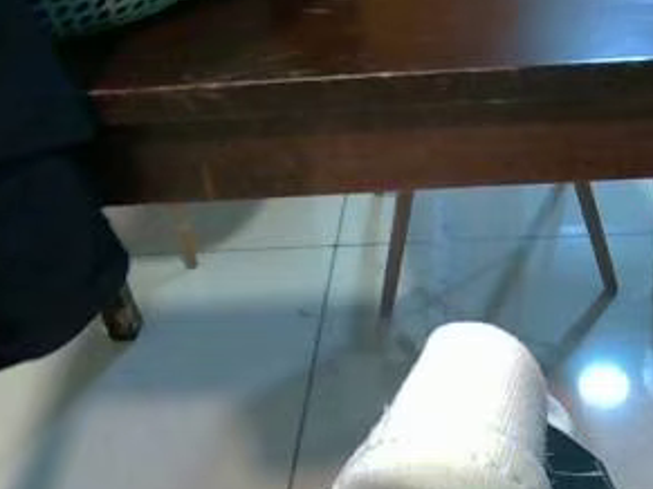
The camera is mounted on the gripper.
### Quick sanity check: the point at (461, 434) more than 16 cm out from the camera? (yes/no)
No

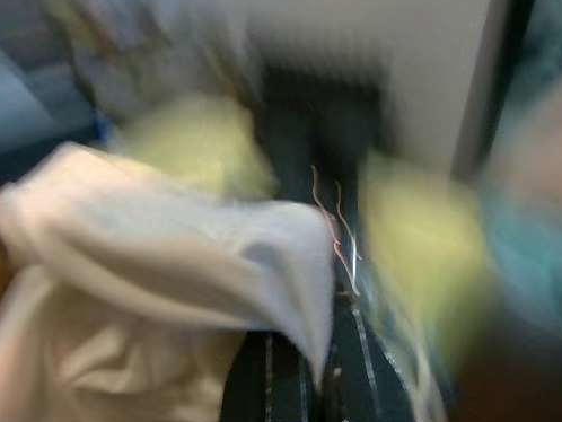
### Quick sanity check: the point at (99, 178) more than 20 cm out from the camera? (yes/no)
No

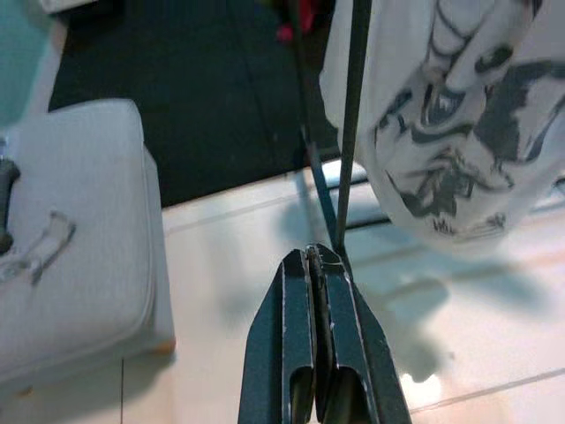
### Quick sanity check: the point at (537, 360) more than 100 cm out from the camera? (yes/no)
No

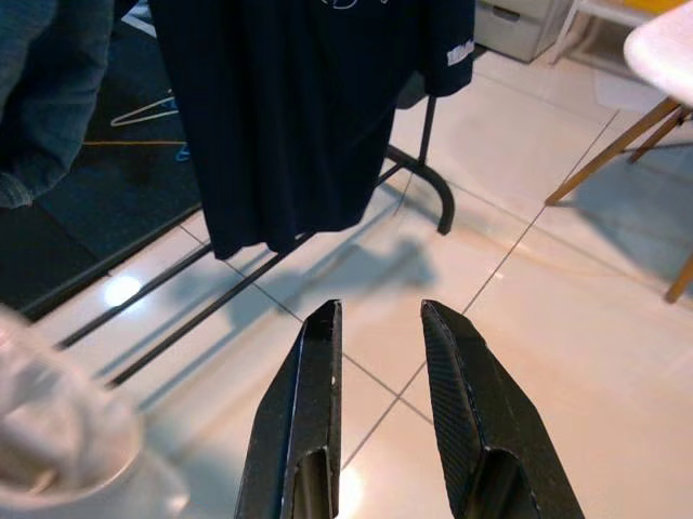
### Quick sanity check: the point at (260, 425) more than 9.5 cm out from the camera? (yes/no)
No

